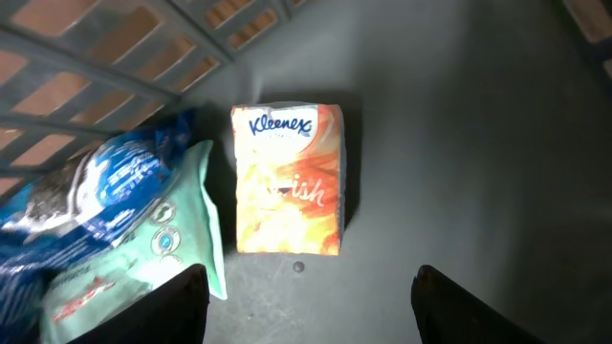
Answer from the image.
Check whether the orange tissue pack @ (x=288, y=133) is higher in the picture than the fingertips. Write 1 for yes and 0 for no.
1
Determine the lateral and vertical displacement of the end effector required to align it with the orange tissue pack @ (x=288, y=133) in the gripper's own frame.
0.9 centimeters to the left, 2.3 centimeters up
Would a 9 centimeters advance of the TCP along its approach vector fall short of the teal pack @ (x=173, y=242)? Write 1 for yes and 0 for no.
0
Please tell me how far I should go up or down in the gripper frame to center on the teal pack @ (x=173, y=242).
2.5 centimeters down
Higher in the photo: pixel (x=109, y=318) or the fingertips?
the fingertips
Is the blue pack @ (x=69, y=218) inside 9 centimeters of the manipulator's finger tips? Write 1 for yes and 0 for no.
0
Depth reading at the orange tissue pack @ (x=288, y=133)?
14.9 centimeters
